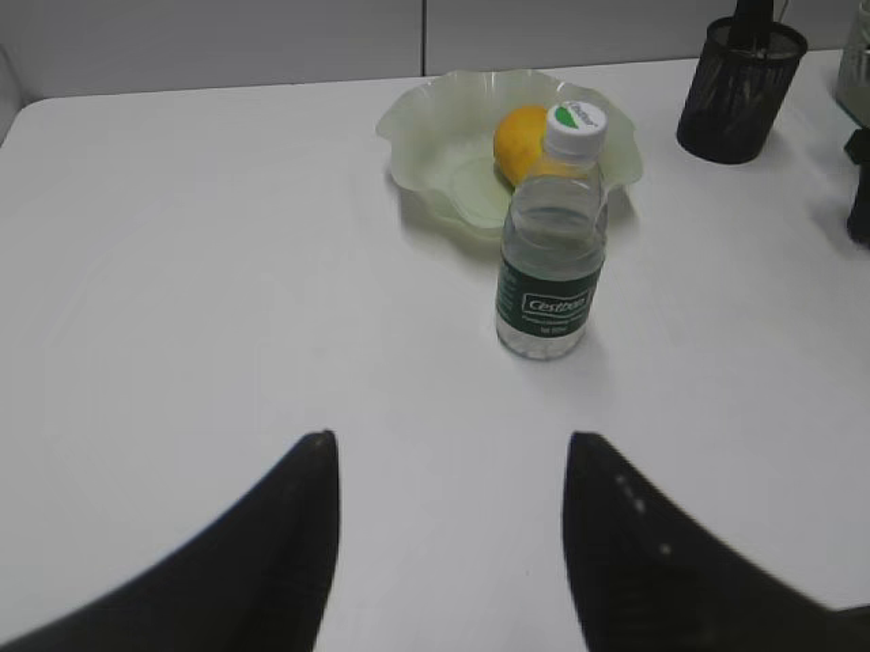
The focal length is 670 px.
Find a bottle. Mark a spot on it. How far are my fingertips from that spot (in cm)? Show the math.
Where the fingertips would meet: pixel (447, 477), depth ~ 12.0 cm
Bottle: pixel (553, 238), depth ~ 37.2 cm
Ahead = object depth - fingertip depth = 37.2 - 12.0 = 25.2 cm
Right of the fingertips ~ 6.4 cm
Down from the fingertips ~ -6.7 cm
Straight-line distance = sqrt(ahead**2 + right**2 + down**2) = sqrt(25.2**2 + 6.4**2 + (-6.7)**2) = 26.8 cm
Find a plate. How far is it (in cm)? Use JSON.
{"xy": [439, 128], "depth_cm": 59.3}
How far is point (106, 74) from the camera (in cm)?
64.5
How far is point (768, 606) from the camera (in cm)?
6.9
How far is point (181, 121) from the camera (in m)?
0.63
